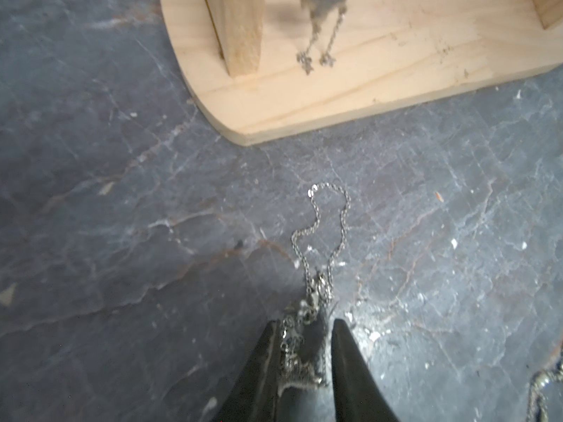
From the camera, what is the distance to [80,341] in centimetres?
8.9

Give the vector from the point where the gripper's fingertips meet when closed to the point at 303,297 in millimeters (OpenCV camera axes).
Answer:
(1, -13, 7)

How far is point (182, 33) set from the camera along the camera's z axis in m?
0.096

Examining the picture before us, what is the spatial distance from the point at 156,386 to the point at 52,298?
0.045 meters

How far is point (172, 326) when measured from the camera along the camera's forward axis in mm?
94

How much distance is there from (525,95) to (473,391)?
0.178 metres

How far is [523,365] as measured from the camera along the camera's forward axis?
120 mm

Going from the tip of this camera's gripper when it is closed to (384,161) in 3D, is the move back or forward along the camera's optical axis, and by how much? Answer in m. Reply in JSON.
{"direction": "forward", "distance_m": 0.022}

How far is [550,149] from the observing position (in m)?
0.143

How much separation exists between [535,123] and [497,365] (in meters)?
0.147

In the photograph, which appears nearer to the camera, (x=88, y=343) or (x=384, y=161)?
(x=88, y=343)

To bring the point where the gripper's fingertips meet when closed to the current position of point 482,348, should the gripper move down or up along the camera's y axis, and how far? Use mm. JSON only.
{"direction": "down", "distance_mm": 20}

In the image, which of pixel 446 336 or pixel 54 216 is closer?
pixel 54 216

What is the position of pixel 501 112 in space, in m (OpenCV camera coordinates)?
(0.142, -0.060, 0.138)

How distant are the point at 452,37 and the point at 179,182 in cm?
16.2

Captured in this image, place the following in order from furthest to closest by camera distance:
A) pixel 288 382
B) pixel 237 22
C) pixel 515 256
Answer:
pixel 515 256
pixel 288 382
pixel 237 22

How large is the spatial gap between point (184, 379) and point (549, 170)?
236 mm

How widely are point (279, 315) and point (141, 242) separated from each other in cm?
6.0

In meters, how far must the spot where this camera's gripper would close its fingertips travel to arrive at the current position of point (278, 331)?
0.011

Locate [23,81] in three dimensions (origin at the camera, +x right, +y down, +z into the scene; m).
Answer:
(-0.093, -0.044, 0.094)

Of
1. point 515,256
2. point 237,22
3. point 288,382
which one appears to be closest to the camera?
point 237,22

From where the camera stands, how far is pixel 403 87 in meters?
0.112

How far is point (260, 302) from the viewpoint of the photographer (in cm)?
10.0

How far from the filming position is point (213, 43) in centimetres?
9.8

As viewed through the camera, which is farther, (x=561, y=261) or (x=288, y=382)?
(x=561, y=261)

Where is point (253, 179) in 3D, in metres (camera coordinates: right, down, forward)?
(-0.012, -0.013, 0.105)

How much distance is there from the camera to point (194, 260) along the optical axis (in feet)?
0.320
